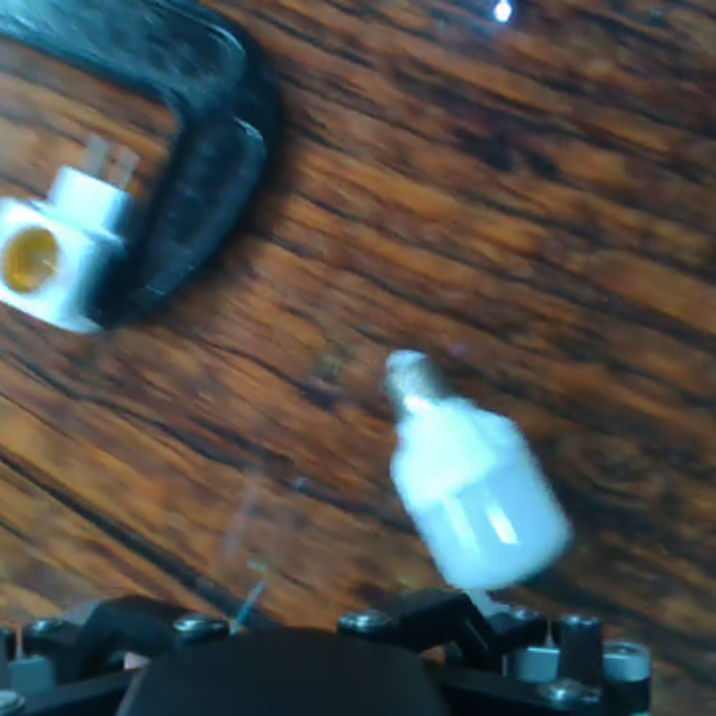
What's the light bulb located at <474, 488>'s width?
2.0 inches
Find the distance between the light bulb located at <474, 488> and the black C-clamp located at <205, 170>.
6.5 inches
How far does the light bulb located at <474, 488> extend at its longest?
3.8 inches
